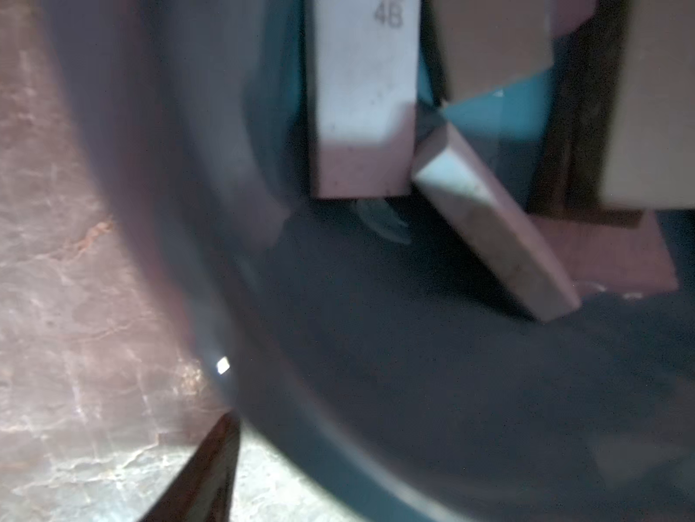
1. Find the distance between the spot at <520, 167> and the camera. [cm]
8.4
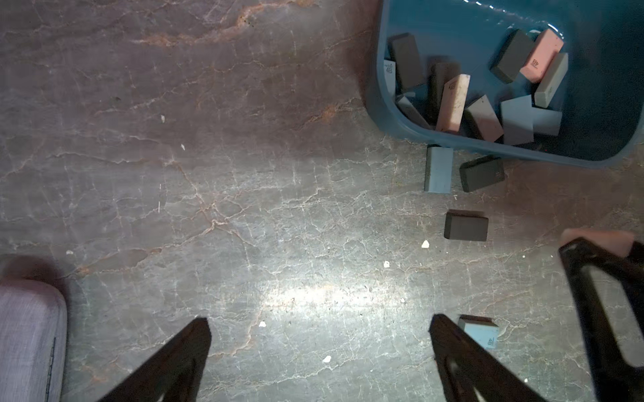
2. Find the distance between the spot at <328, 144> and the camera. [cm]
22.9
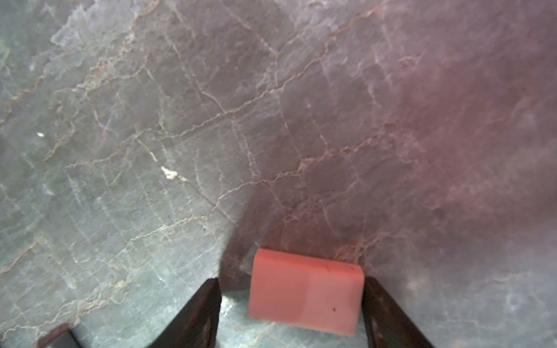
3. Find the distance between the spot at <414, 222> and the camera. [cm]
9.1
